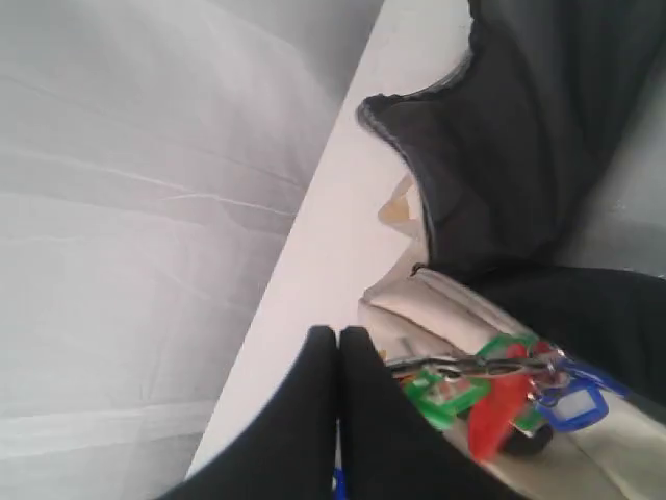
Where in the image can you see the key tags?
(484,390)

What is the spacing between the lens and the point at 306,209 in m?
0.668

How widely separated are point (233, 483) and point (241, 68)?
1.974 feet

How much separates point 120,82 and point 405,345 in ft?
1.391

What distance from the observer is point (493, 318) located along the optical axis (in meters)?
0.256

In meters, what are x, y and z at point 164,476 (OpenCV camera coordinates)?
(-0.254, 0.380, 0.789)

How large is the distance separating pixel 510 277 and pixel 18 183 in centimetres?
47.6

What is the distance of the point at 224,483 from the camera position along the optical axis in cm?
6.1

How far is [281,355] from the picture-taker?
0.632m

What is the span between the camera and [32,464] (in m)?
0.648

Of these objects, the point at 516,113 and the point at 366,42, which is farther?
the point at 366,42

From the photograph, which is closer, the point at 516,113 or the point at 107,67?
the point at 516,113

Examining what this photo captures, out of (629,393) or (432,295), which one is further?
(432,295)

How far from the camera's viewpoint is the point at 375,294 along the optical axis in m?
0.318

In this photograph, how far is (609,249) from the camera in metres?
0.337

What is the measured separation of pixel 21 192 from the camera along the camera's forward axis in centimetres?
52.3

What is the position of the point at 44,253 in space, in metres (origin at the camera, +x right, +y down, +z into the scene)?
(-0.311, 0.029, 0.560)

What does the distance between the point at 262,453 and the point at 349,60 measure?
673 mm
